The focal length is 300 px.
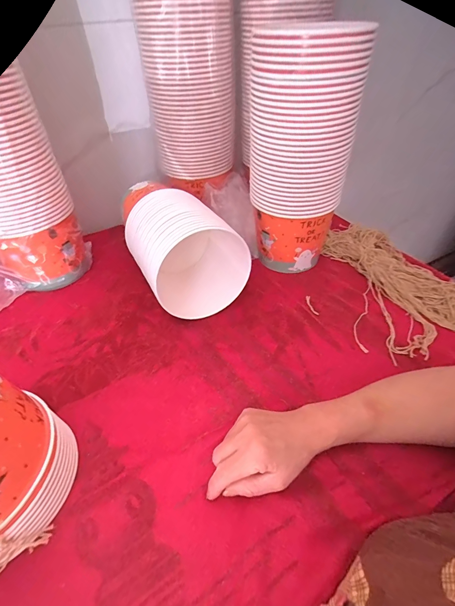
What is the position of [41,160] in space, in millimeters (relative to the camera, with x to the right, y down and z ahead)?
(-298, -230, 487)

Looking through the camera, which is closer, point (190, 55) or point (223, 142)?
point (190, 55)

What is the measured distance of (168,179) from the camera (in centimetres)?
69.7

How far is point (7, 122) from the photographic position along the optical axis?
0.42m

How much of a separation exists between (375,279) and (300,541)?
43.8 cm

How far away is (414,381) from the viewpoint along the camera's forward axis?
367 mm

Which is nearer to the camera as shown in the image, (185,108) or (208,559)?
(208,559)

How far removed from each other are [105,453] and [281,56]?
554 mm

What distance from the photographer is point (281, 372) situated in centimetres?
44.8

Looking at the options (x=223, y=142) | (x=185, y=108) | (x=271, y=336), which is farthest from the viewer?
(x=223, y=142)

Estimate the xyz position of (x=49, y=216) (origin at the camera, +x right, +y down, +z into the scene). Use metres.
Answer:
(-0.306, -0.148, 0.520)

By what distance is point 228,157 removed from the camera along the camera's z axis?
2.156 ft

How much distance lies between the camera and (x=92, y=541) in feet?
1.01

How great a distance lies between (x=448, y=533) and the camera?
23.7 centimetres

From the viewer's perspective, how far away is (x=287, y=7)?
1.647 feet

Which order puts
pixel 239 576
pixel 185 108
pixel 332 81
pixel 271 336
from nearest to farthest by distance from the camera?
1. pixel 239 576
2. pixel 332 81
3. pixel 271 336
4. pixel 185 108

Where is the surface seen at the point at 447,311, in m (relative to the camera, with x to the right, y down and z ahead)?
(0.364, 0.014, 0.500)

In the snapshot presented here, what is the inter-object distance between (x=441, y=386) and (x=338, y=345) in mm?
150

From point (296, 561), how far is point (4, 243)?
1.950 feet

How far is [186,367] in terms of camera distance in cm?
45.6

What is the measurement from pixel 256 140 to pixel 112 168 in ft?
1.39

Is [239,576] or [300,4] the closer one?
[239,576]

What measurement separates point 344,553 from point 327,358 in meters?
0.24
